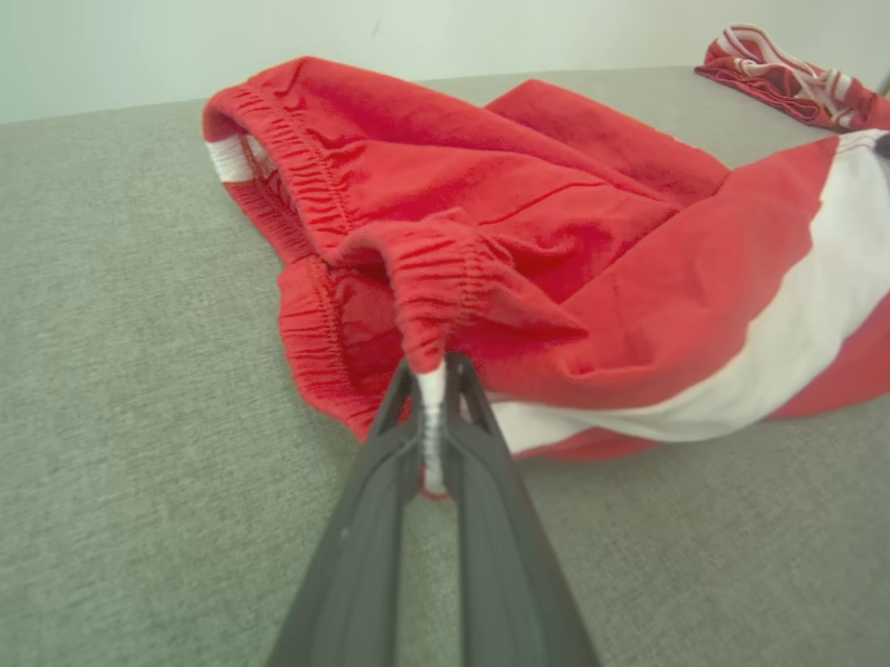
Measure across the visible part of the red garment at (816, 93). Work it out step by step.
Physical size ≈ 4.7 cm
Endpoints: (804, 121), (828, 70)
Size in the image = √((828 − 804)² + (121 − 70)²) = 56 px
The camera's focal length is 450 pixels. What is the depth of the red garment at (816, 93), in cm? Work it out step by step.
Distance = focal length × physical size ÷ size in the image = 450 × 4.7 ÷ 56 = 37.8 cm
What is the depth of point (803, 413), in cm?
17.4
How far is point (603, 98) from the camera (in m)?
0.358
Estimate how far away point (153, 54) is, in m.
0.418
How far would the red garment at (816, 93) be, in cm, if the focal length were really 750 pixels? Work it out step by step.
Distance = focal length × physical size ÷ size in the image = 750 × 4.7 ÷ 56 = 62.9 cm
